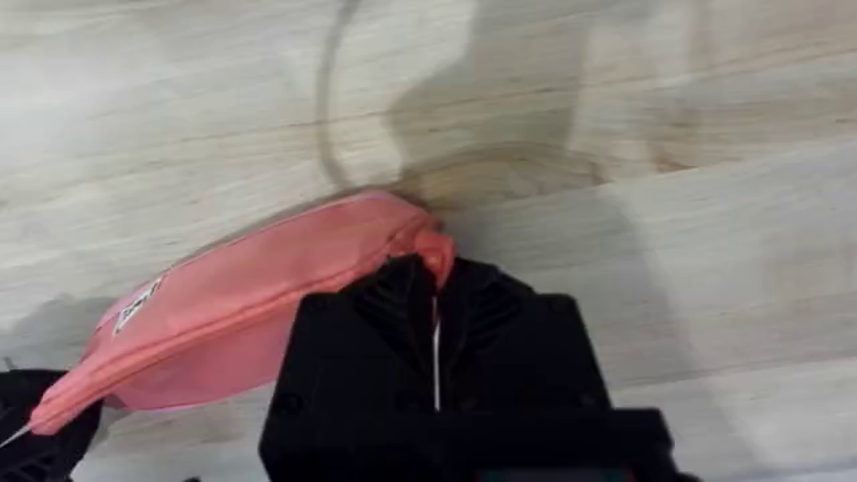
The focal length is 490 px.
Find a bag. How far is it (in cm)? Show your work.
Location: (241, 322)
Edges: (29, 420), (432, 218)
Span in pixels = √((432 - 29)² + (420 - 218)²) = 451 px
Real span ≈ 20.9 cm
Distance from the camera = focal length · real span / span in pixels = 490 · 20.9 / 451 = 22.7 cm
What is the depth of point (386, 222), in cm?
23.4
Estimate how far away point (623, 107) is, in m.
0.263
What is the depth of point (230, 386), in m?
0.282
